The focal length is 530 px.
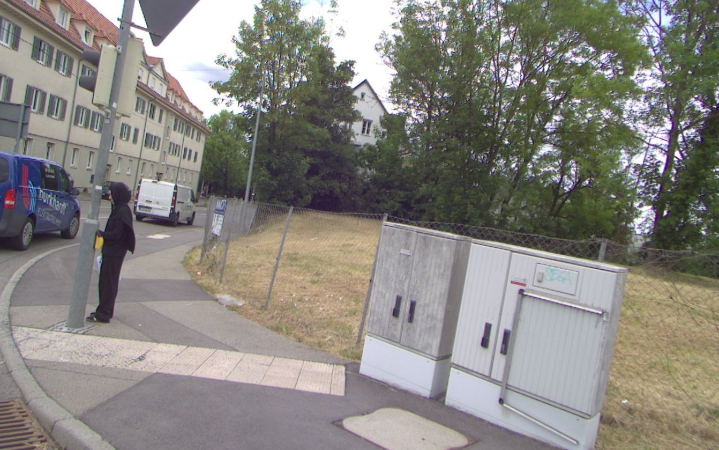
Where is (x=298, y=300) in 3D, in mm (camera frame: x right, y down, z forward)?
(-988, 1151, 8435)

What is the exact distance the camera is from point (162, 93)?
57.0 metres

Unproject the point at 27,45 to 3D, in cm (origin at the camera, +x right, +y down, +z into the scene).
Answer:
(-1923, -997, 2901)

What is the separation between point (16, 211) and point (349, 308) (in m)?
6.70

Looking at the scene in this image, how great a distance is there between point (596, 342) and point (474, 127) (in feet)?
78.9

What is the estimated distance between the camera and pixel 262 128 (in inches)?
1077

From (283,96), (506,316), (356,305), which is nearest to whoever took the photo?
(506,316)

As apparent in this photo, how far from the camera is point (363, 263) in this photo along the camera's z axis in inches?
490

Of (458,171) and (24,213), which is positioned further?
(458,171)

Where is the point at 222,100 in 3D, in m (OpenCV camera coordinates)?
(-7.18, -6.25, 26.94)

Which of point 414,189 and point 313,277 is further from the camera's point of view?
point 414,189

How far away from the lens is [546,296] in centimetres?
415

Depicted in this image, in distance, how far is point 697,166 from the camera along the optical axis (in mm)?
17690

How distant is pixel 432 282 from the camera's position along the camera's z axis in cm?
474

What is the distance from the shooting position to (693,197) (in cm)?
1760

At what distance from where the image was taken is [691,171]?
17951 millimetres

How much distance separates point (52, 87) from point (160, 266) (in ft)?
94.5

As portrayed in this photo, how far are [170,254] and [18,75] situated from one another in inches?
926

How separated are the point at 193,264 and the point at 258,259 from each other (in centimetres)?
163

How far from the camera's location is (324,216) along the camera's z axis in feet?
94.9

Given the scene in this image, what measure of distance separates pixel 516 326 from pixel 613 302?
0.71 metres

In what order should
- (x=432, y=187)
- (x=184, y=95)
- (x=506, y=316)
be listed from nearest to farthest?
(x=506, y=316) < (x=432, y=187) < (x=184, y=95)

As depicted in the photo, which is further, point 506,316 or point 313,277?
point 313,277
